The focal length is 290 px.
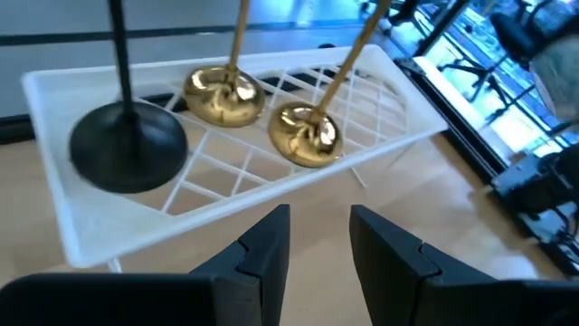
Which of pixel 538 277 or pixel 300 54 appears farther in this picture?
pixel 538 277

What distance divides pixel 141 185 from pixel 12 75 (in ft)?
5.09

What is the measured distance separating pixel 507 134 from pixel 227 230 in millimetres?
2759

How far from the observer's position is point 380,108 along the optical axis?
0.32 metres

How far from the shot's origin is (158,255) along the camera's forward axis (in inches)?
11.70

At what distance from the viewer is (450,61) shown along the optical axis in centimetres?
267.6

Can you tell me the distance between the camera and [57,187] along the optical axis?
15.5 cm

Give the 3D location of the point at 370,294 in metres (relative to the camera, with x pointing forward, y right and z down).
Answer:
(0.085, 0.023, 0.037)

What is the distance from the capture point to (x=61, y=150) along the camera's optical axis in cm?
17.0

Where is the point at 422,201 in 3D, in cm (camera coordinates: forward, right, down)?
(47.0, 20.9, 5.7)

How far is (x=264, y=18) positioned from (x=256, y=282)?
2.32 m

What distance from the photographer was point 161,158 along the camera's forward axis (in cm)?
18.4

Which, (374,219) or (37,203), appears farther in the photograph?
(37,203)

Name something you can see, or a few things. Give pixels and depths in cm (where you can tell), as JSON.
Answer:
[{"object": "matte black stemmed holder", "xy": [127, 144], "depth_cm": 17.1}, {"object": "white lattice rack", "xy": [380, 127]}]

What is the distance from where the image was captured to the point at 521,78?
8.423 ft

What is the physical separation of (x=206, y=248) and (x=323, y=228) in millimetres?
148

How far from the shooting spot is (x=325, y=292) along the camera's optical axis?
1.102 feet

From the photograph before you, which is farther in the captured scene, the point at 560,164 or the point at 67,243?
the point at 560,164
